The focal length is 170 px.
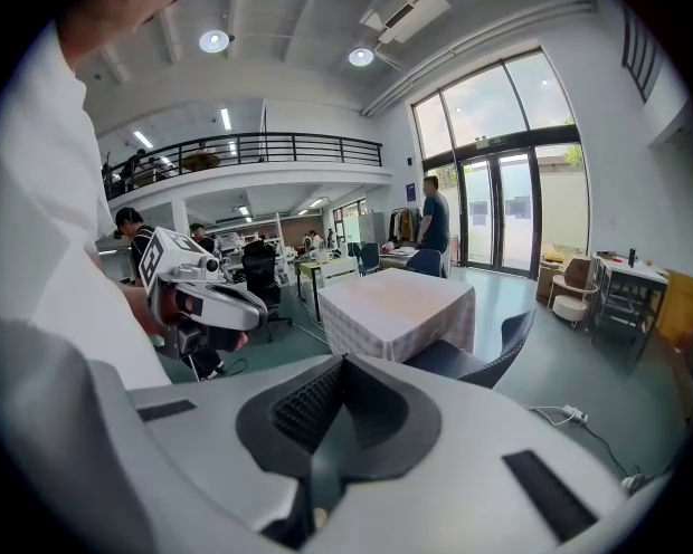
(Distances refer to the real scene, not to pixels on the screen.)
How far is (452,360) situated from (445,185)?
4262mm

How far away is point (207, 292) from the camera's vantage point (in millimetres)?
142

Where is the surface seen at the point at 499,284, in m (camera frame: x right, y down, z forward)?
(2.722, 0.140, 2.398)

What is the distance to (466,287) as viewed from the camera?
0.822 m

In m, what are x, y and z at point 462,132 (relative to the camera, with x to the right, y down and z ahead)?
(2.580, -3.234, 2.594)

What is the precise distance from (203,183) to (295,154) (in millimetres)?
2156

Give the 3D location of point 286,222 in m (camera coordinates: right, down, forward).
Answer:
(-2.354, -2.127, 6.262)

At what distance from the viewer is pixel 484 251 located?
10.114ft

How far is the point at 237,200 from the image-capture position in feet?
14.279

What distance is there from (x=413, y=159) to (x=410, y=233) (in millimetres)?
2037

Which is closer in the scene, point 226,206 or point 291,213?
point 226,206

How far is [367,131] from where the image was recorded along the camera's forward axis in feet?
13.726

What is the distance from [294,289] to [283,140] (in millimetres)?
3591

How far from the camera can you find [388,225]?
5.200 meters

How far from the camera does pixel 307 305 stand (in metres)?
2.758

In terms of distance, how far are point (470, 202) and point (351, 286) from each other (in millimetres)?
3779

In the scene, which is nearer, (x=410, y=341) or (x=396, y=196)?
(x=410, y=341)

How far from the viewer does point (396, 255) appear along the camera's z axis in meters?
3.650

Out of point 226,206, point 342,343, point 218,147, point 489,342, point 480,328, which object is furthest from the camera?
point 226,206

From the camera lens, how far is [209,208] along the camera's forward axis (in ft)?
13.807

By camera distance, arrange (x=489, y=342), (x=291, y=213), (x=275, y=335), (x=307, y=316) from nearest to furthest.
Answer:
1. (x=489, y=342)
2. (x=275, y=335)
3. (x=307, y=316)
4. (x=291, y=213)

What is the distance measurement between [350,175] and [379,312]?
14.225ft
